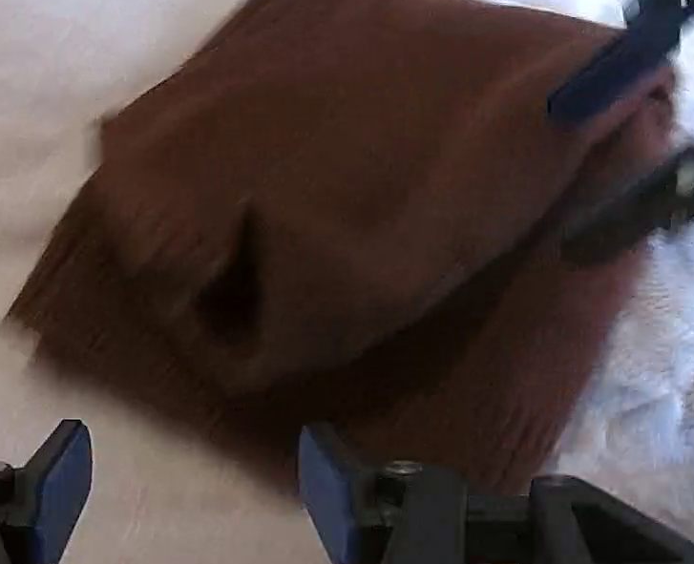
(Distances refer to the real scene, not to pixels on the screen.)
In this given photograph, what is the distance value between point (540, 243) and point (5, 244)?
0.772ft

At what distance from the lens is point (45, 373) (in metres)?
0.262

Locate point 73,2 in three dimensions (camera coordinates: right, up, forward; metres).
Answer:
(-0.173, 0.185, 0.416)

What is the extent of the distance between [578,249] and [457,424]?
0.231 ft

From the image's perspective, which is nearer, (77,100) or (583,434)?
(583,434)

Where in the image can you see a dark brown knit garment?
(343, 218)

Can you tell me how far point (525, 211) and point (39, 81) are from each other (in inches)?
10.92

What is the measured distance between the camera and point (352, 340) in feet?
0.741

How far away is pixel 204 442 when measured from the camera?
0.800ft

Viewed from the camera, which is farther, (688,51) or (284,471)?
(688,51)

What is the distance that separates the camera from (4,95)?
0.364m

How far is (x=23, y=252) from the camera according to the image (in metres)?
0.299

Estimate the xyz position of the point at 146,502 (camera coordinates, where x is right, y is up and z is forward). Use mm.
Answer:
(-67, -77, 232)

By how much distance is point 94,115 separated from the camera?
0.349 metres

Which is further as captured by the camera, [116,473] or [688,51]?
[688,51]

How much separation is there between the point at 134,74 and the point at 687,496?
1.097 feet

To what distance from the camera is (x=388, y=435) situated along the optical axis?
22.8cm

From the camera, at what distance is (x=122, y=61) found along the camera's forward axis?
1.230ft
